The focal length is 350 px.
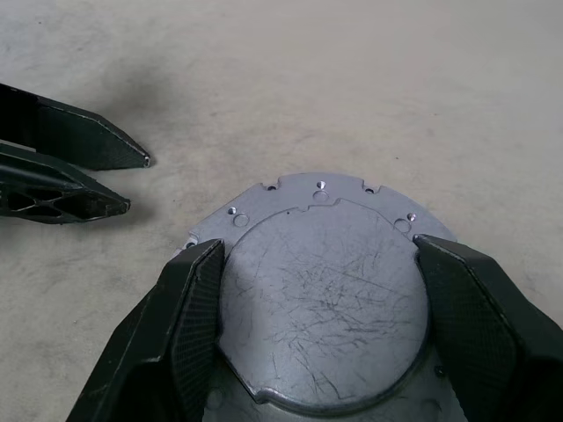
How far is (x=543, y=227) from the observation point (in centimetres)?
14.1

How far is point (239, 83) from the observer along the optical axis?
0.207m

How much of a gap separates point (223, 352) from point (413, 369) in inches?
1.79

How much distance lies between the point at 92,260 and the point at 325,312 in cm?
10.3

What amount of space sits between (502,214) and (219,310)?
5.01 inches

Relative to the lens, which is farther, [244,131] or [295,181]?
[244,131]

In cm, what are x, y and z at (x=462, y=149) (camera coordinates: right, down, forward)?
(9.3, -3.2, 17.0)

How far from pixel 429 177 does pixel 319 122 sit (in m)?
0.063

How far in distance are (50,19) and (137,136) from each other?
16.4cm

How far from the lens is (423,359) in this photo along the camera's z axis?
8.3cm

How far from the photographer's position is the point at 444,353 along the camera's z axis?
0.266 ft

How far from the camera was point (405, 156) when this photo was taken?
16.9 cm

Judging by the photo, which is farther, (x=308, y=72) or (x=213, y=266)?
(x=308, y=72)

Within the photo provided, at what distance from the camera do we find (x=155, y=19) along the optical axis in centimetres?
25.4

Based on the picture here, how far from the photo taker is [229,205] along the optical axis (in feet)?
0.377

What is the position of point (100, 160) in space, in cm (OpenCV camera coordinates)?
(-8.2, -2.5, 16.1)

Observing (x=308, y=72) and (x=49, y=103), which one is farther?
(x=308, y=72)

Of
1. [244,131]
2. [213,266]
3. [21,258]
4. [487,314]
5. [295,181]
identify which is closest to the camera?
[487,314]

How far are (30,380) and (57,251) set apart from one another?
51 millimetres

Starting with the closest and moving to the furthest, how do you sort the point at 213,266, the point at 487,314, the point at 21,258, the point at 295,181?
1. the point at 487,314
2. the point at 213,266
3. the point at 295,181
4. the point at 21,258

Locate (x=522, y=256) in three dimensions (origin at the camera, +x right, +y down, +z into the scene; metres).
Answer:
(0.097, 0.017, 0.134)

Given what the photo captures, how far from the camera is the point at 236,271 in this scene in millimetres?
98

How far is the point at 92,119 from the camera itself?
151mm
